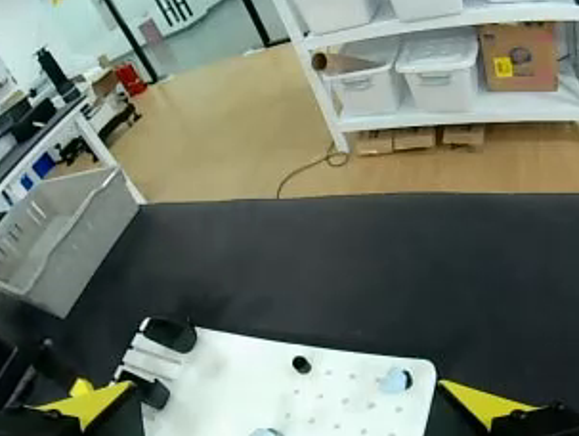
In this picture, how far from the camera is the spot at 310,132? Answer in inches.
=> 83.8 in
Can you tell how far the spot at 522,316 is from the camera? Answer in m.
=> 0.256 m
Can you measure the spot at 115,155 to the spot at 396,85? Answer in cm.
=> 248.3 cm
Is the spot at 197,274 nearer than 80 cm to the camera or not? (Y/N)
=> Y
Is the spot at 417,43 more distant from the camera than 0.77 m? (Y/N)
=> Y
